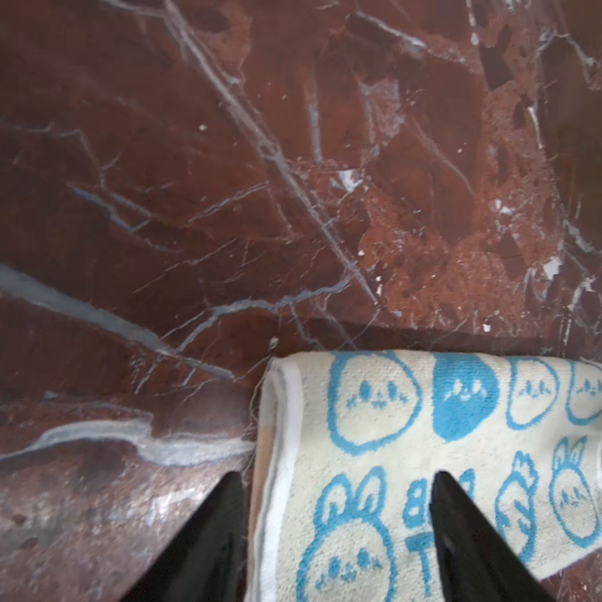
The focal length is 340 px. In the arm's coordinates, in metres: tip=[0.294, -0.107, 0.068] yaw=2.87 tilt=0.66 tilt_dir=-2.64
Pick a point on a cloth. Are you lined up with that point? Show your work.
Cloth: pixel (431, 417)
Going straight down, the gripper lands at: (284, 441)
Error right in the picture ≈ 0.076 m
Error up in the picture ≈ -0.005 m, after correcting for the viewing angle (in raw pixels, the point is above the landing spot)
Picture right, in the arm's axes = (cos(yaw), sin(yaw)) = (cos(2.87), sin(2.87)) = (-0.963, 0.268)
Picture up, in the arm's axes = (-sin(yaw), cos(yaw)) = (-0.268, -0.963)
Move = error right · picture right + error up · picture up = 0.076 · (-0.963, 0.268) + (-0.005) · (-0.268, -0.963) = (-0.072, 0.025) m
Target = tip + move = (0.294, -0.107) + (-0.072, 0.025) = (0.222, -0.082) m
Distance to move = √((-0.072)² + 0.025²) = 0.076 m
Lined up (within 0.02 m)? 0.076 ≥ 0.02, so no
